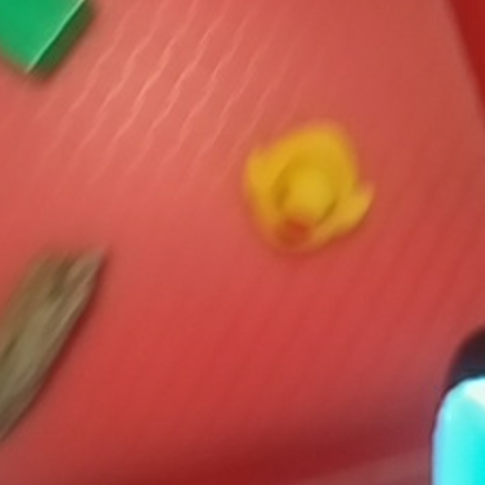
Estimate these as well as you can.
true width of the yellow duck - 3 centimeters
